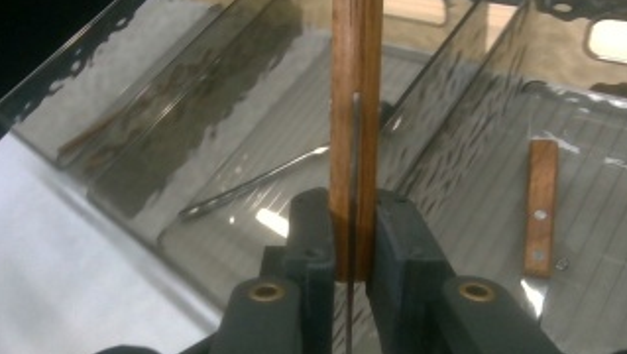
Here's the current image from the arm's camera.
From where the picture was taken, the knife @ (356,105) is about 8.4 centimetres away.
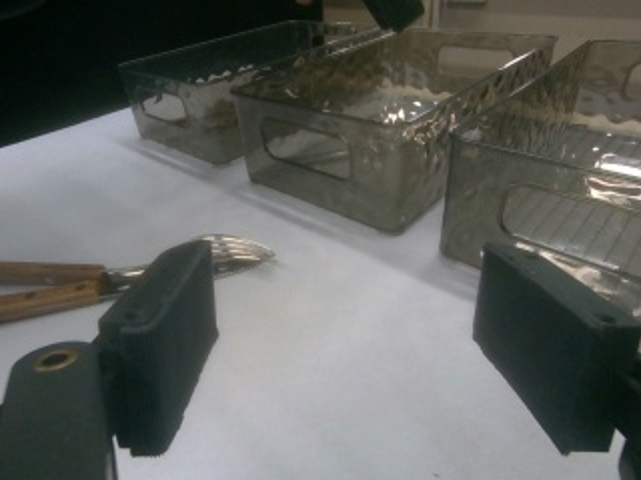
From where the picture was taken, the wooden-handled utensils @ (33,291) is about 26.5 centimetres away.
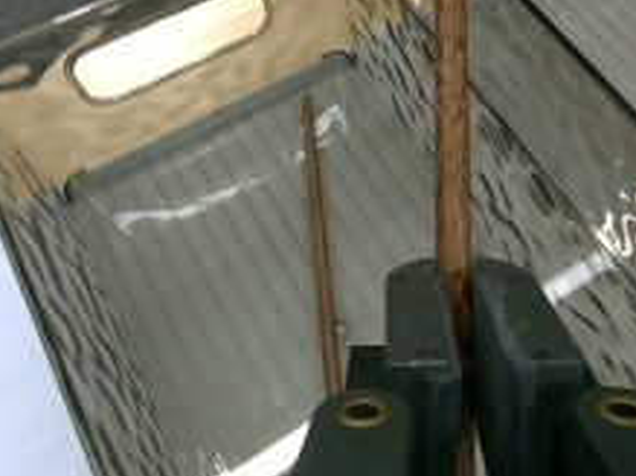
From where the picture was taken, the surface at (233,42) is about 28.8 centimetres away.
